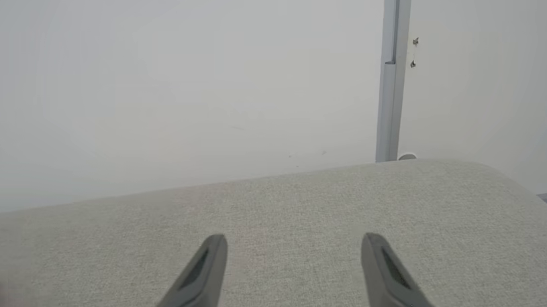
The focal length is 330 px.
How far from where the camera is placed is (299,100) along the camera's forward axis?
0.592 metres

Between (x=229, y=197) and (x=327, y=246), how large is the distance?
0.148 metres

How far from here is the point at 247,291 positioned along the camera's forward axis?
0.266 metres

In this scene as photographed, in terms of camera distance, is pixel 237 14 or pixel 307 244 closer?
pixel 307 244

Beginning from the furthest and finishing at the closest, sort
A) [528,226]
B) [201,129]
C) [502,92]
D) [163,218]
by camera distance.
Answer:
[502,92] → [201,129] → [163,218] → [528,226]

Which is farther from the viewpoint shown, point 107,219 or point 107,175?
point 107,175

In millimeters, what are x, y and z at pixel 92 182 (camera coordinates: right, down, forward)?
(-326, 54, 610)

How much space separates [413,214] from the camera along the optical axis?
13.44 inches

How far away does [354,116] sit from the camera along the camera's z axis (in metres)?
0.614

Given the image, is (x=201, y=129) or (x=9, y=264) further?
(x=201, y=129)

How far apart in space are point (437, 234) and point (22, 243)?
44.0cm

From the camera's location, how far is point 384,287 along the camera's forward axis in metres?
0.081

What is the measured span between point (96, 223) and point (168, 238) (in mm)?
105

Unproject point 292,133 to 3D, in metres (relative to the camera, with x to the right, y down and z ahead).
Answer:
(0.036, -0.036, 0.614)

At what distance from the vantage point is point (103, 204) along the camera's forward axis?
42.8 centimetres

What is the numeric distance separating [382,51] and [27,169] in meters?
0.645

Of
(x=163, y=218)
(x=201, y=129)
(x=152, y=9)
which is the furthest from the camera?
(x=201, y=129)

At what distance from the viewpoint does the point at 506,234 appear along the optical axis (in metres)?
0.299

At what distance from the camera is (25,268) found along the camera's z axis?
32.3 centimetres

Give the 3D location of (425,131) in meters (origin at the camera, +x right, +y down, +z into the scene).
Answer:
(0.320, -0.045, 0.696)

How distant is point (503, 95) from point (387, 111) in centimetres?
26.1

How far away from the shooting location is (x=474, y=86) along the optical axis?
2.184ft

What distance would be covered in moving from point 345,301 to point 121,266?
0.682ft
